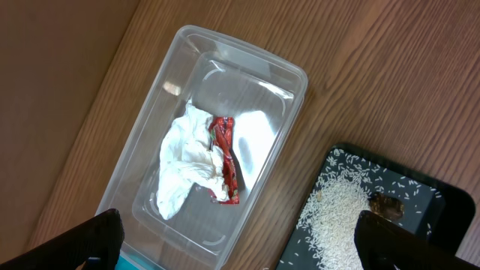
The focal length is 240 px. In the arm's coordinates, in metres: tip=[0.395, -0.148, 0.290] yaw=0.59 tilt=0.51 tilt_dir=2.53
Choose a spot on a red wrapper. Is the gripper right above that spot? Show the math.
Red wrapper: at (220, 128)
Where the gripper would land: (275, 164)
Error right in the image ≈ -0.085 m
Error up in the image ≈ 0.056 m
Image right, in the arm's axes = (cos(yaw), sin(yaw)) = (cos(0.59), sin(0.59)) = (0.831, 0.556)
Image up, in the arm's axes = (-sin(yaw), cos(yaw)) = (-0.556, 0.831)
Move = error right × image right + error up × image up = -0.085 × (0.831, 0.556) + 0.056 × (-0.556, 0.831) = (-0.102, -0.001) m
New position = tip + move = (0.395, -0.148) + (-0.102, -0.001) = (0.293, -0.149) m
Distance to move = √((-0.102)² + (-0.001)²) = 0.102 m
Lined up (within 0.02 m)? 0.102 ≥ 0.02, so no
